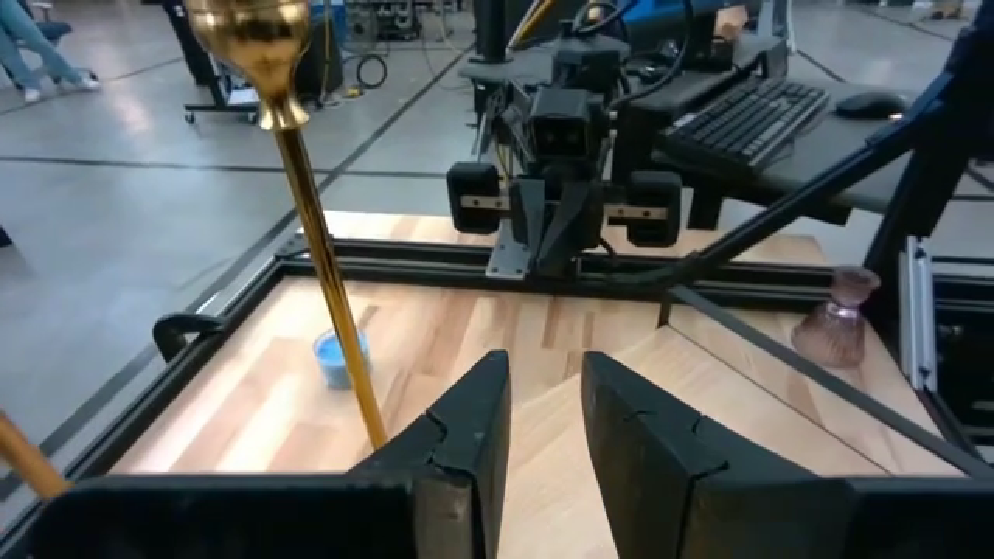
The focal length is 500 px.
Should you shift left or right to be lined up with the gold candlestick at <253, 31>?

Relative to my fingers, the gold candlestick at <253, 31> is on my left.

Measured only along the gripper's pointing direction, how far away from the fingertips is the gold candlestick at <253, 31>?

Moving straight along its axis, the tool tip reaches the level of the gold candlestick at <253, 31> after 2.1 centimeters.

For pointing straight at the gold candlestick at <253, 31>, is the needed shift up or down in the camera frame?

To face the gold candlestick at <253, 31> head-on, the arm should shift in its camera frame up.

